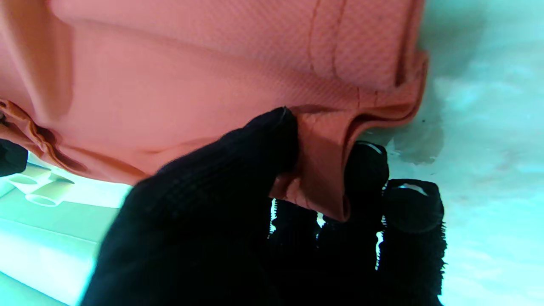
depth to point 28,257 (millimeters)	370
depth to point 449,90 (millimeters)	78
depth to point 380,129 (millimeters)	99
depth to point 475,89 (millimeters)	75
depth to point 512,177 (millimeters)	94
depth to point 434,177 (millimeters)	109
